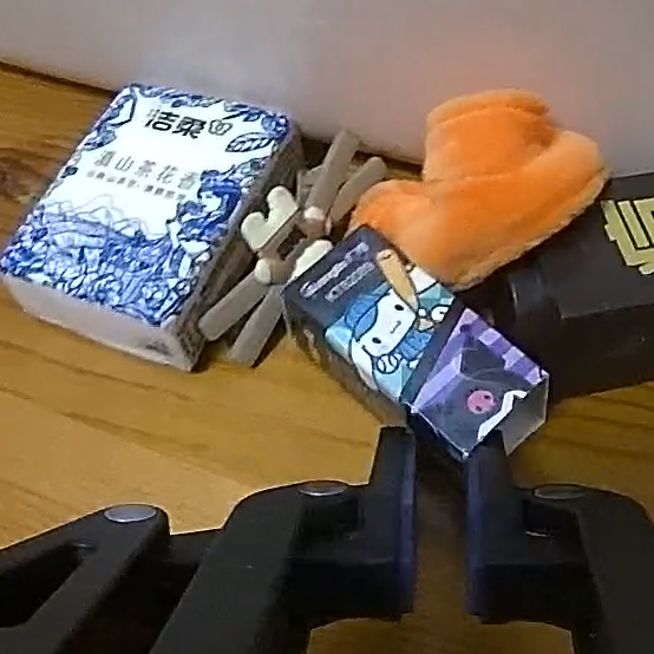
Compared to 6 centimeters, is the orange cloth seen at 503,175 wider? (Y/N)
N
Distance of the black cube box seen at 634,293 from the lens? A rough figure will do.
16 centimeters
